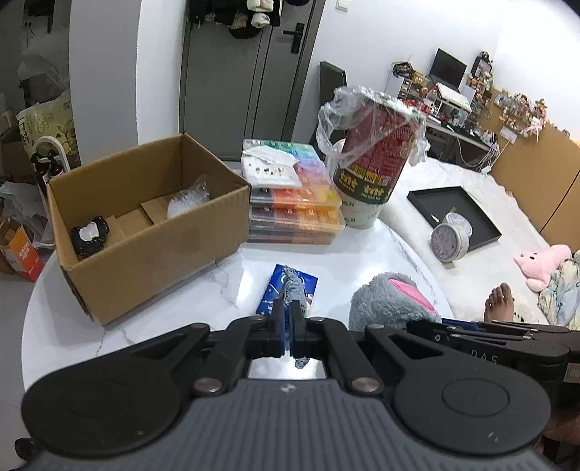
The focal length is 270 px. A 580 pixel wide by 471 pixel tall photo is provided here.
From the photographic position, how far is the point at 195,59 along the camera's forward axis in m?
1.316

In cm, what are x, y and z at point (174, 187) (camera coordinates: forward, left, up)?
(38.1, 17.2, 8.3)

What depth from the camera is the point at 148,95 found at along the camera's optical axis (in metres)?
0.787

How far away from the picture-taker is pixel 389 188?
0.384m

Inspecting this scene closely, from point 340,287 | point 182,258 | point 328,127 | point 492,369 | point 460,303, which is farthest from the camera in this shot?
point 460,303

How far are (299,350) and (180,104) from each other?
1.841m

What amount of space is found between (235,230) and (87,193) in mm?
202

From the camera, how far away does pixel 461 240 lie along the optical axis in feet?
2.525

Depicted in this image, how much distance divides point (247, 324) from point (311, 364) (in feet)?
0.600

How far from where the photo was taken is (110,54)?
1.710 feet

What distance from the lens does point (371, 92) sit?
340 mm

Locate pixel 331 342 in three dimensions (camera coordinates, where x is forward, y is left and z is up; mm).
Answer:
(83, -15, -33)

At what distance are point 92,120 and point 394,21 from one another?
185.2 centimetres

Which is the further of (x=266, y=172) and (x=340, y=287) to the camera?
(x=266, y=172)

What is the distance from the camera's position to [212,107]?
1.579 meters

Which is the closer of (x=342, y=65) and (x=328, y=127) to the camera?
(x=328, y=127)

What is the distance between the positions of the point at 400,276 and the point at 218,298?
19.2 centimetres

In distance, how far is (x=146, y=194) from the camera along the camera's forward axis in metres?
0.349

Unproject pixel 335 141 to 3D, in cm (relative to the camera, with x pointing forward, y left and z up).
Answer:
(37.2, -7.2, 14.8)

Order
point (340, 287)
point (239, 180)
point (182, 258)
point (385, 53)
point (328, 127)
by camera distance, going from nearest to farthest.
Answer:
point (182, 258) < point (239, 180) < point (340, 287) < point (328, 127) < point (385, 53)

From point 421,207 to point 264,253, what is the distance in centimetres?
89.7

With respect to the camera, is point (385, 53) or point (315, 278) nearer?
point (315, 278)

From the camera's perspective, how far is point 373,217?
426 mm
